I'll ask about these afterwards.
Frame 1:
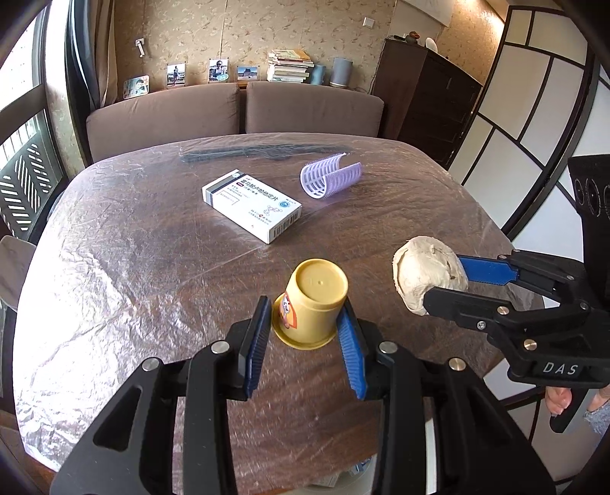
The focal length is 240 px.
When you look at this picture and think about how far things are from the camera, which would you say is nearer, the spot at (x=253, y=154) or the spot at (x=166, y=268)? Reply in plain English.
Depth-wise, of the spot at (x=253, y=154) and the spot at (x=166, y=268), the nearer is the spot at (x=166, y=268).

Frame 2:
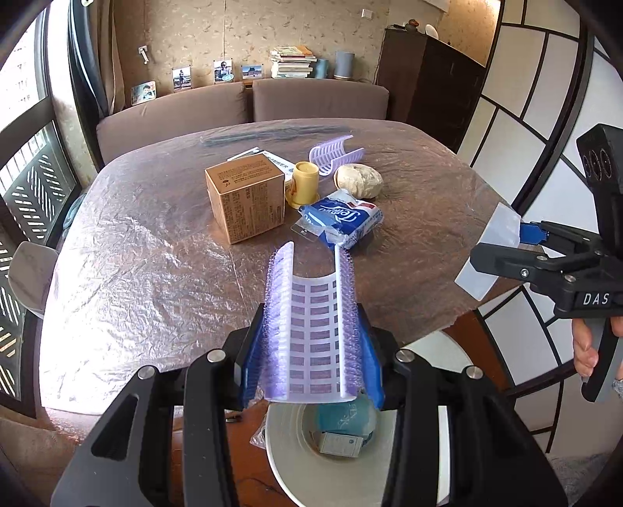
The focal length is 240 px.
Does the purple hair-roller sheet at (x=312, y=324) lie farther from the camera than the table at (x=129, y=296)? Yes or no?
no

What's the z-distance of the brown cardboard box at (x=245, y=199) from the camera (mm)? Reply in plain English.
The estimated depth of the brown cardboard box at (x=245, y=199) from the camera is 181 mm.

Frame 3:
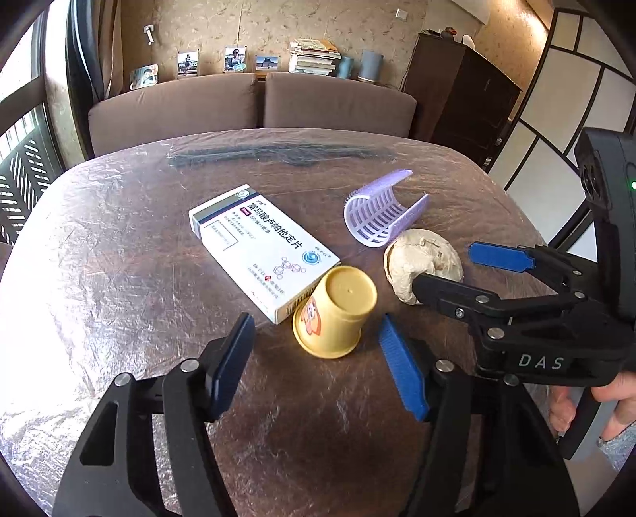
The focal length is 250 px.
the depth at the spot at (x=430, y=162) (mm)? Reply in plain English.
The spot at (x=430, y=162) lies at roughly 300 mm from the camera.

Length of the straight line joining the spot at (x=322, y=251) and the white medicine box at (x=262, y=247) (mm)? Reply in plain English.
The white medicine box at (x=262, y=247) lies at a distance from the spot at (x=322, y=251) of about 35 mm.

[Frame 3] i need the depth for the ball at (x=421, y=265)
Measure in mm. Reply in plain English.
The estimated depth of the ball at (x=421, y=265) from the camera is 134 mm.

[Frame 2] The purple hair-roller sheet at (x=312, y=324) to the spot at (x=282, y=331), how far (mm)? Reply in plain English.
The Euclidean distance from the purple hair-roller sheet at (x=312, y=324) to the spot at (x=282, y=331) measures 14 mm.

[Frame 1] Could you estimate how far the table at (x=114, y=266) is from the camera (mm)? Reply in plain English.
The distance between the lens and the table at (x=114, y=266) is 160 mm.

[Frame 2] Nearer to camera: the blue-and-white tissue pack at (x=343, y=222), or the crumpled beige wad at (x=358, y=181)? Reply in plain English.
For the blue-and-white tissue pack at (x=343, y=222) versus the crumpled beige wad at (x=358, y=181), closer to the camera is the blue-and-white tissue pack.

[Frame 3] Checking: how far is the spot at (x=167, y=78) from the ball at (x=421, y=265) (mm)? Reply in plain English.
The direct distance between the spot at (x=167, y=78) and the ball at (x=421, y=265) works out to 1537 mm.

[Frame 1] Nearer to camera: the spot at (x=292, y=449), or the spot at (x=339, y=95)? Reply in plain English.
Of the spot at (x=292, y=449) and the spot at (x=339, y=95), the shallower in depth is the spot at (x=292, y=449).

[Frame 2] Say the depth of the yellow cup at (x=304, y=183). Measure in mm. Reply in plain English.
Relative to the camera, the yellow cup at (x=304, y=183) sits at a depth of 224 mm.

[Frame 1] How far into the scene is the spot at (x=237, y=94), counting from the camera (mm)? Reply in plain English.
Along the camera's viewing axis, the spot at (x=237, y=94) is 1040 mm out.

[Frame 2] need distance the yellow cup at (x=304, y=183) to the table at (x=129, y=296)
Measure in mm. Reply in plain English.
The distance separating the yellow cup at (x=304, y=183) and the table at (x=129, y=296) is roughly 195 mm.

